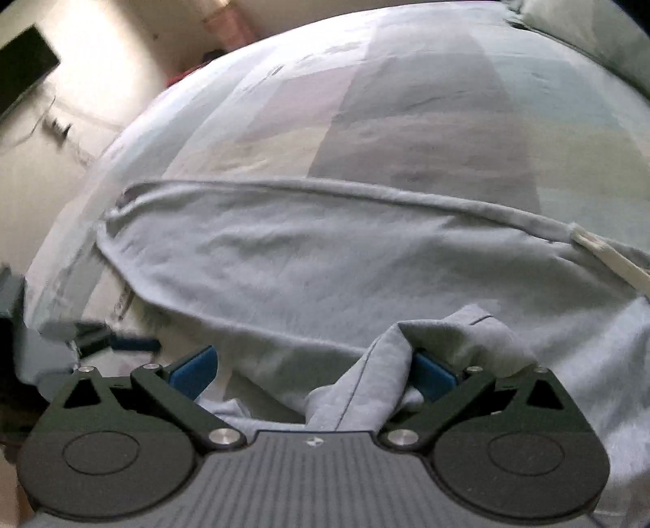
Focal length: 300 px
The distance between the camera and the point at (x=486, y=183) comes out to 9.9 in.
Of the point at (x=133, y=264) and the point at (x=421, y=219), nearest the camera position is the point at (x=421, y=219).
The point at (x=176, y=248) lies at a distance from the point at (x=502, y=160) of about 16.2 in.
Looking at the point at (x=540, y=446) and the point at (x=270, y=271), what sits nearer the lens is the point at (x=540, y=446).
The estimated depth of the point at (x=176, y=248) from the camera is 15.2 in.
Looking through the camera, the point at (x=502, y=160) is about 10.0 in away.
